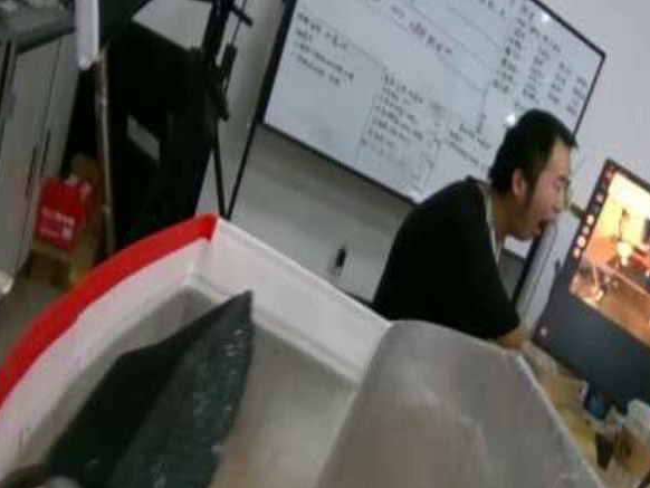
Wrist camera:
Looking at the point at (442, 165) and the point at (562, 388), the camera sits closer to the point at (562, 388).
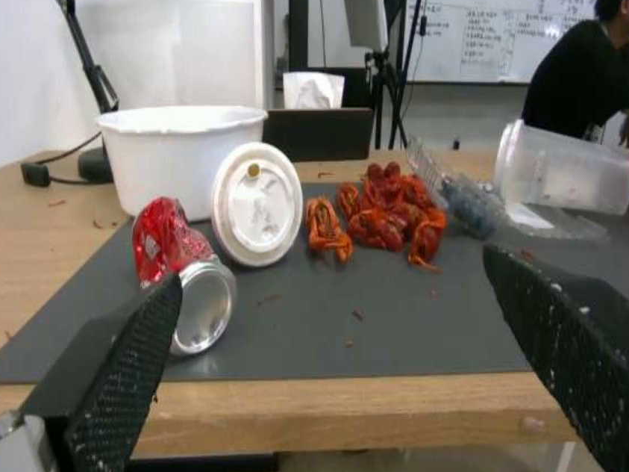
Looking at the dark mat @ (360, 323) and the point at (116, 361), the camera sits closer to the point at (116, 361).
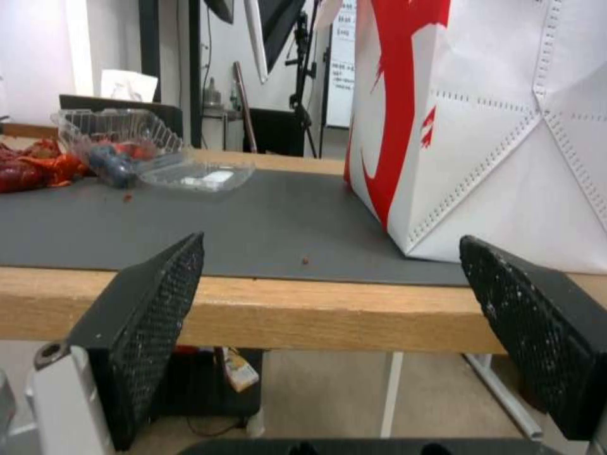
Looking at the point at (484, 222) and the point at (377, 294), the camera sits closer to the point at (377, 294).
